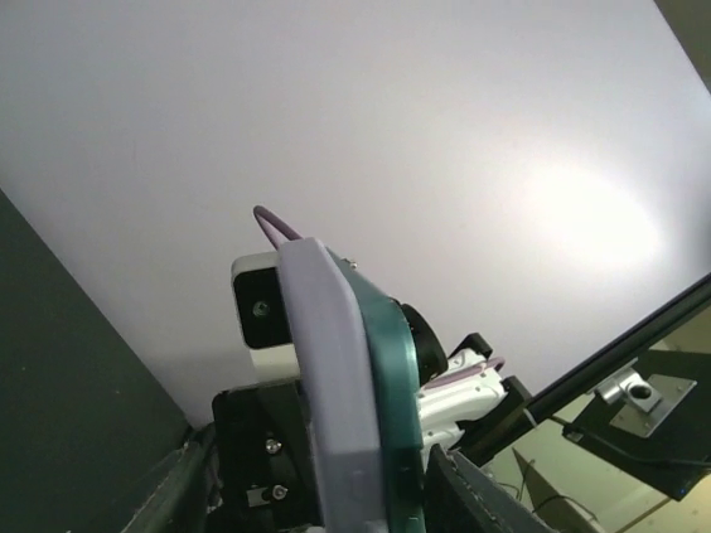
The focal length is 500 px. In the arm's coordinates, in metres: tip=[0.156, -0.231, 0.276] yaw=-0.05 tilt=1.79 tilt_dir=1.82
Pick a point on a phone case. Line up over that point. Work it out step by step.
Phone case: at (329, 415)
Spot straight below the gripper: (314, 477)
Error right in the image ~ -0.010 m (as if seen from straight overhead; perspective puts the point's pixel right of the landing spot)
Error up in the image ~ -0.007 m (as if seen from straight overhead; perspective puts the point's pixel above the landing spot)
Image right, in the arm's axes = (cos(yaw), sin(yaw)) = (cos(-0.05), sin(-0.05)) = (0.999, -0.050)
Image up, in the arm's axes = (-sin(yaw), cos(yaw)) = (0.050, 0.999)
Move = error right * image right + error up * image up = -0.010 * (0.999, -0.050) + (-0.007) * (0.050, 0.999) = (-0.010, -0.006) m
Target = tip + move = (0.156, -0.231) + (-0.010, -0.006) = (0.146, -0.237) m
Length of the move = sqrt((-0.010)**2 + (-0.006)**2) = 0.012 m
Already lined up (within 0.02 m)? 0.012 < 0.02, so yes
